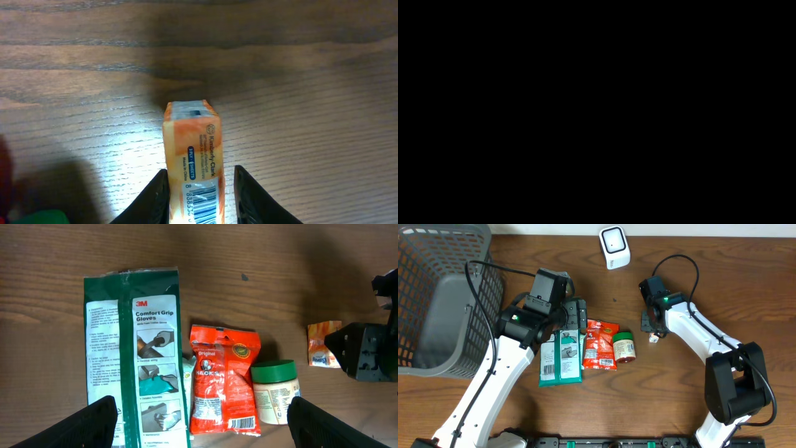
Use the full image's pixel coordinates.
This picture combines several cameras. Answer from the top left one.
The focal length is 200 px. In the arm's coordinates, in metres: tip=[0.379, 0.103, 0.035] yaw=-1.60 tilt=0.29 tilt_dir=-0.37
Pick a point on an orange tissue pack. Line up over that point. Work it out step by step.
Orange tissue pack: at (193, 143)
Where the gripper would land: (196, 185)
Gap right in the image ≈ -0.003 m
Gap up in the image ≈ 0.024 m
Image right, in the arm's axes = (cos(yaw), sin(yaw)) = (cos(-1.60), sin(-1.60)) = (-0.029, -1.000)
Image up, in the arm's axes = (-sin(yaw), cos(yaw)) = (1.000, -0.029)
Move = gap right × image right + gap up × image up = -0.003 × (-0.029, -1.000) + 0.024 × (1.000, -0.029) = (0.024, 0.002) m
Goal = tip + move = (0.379, 0.103) + (0.024, 0.002) = (0.403, 0.105) m
Length of the move = √(0.024² + 0.002²) = 0.024 m
Lined up before the move (within 0.02 m)? 0.024 ≥ 0.02, so no
